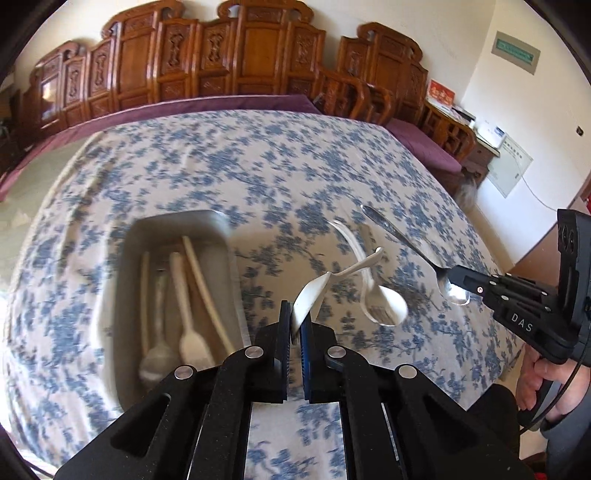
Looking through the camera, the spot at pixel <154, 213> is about 28.3 centimeters away.
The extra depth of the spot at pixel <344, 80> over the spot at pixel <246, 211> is 41.4 centimeters.
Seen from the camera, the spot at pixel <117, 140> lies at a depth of 38.7 centimeters.
